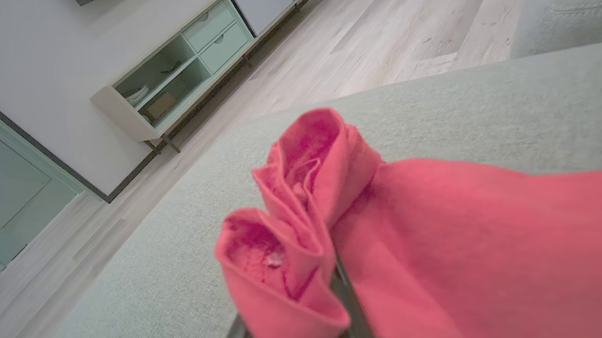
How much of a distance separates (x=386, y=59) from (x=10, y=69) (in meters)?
1.908

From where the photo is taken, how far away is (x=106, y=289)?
325 millimetres

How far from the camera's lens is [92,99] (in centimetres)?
179.1

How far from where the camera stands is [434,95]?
0.870 feet

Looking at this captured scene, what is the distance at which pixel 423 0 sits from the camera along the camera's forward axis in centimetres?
154.4

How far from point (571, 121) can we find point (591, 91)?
0.107 ft

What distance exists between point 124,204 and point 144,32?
3.769ft

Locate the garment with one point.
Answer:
(298, 238)

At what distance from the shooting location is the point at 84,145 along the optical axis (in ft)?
6.015

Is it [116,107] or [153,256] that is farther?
[116,107]

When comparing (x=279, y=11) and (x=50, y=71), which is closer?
(x=50, y=71)

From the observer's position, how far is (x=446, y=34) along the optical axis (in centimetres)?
116.2

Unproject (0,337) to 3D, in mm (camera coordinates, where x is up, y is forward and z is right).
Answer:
(-874, 1384, -1594)

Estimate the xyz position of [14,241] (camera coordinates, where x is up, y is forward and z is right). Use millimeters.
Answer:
(-520, 2047, -2093)

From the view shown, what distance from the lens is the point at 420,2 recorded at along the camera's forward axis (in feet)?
5.046

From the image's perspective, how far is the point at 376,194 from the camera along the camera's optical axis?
0.123 m

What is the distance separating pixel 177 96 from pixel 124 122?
15.80 inches

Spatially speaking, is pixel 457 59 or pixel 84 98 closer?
pixel 457 59
